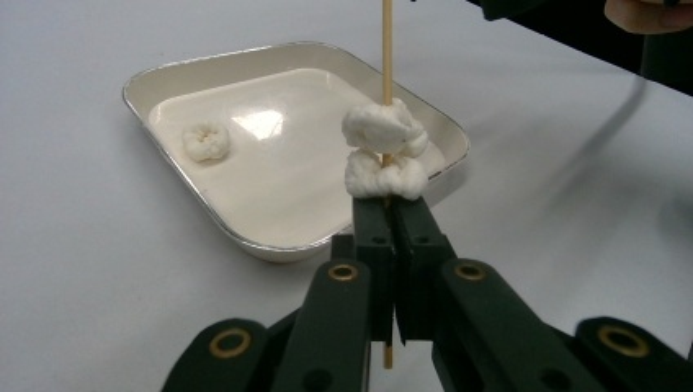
The shallow white tray at x=203, y=62 lies at a distance from pixel x=551, y=222 of about 22.3 cm.
The camera sees the shallow white tray at x=203, y=62 at a depth of 21.5 cm.
Along the camera's viewing axis, pixel x=659, y=309 is 16.4 cm out.
distance from pixel x=38, y=113 to pixel x=659, y=309 is roughly 32.2 cm
